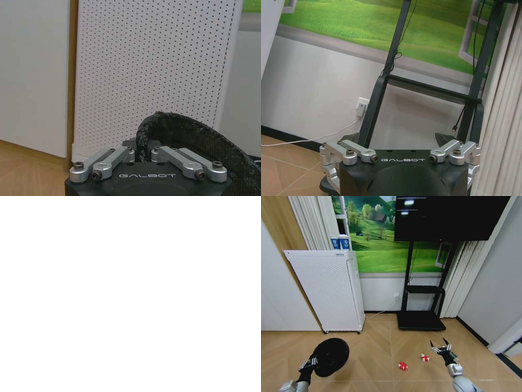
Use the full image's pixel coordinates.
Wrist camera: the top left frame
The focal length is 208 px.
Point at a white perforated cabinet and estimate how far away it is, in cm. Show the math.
Location: (156, 57)
Edge pixels: (76, 60), (229, 63)
Span in pixels = √((229 - 76)² + (63 - 60)²) = 153 px
Real span ≈ 53.7 cm
Depth = focal length · real span / span in pixels = 208 · 53.7 / 153 = 73.0 cm
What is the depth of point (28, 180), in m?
0.834
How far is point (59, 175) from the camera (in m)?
0.890
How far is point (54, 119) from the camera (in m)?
0.870
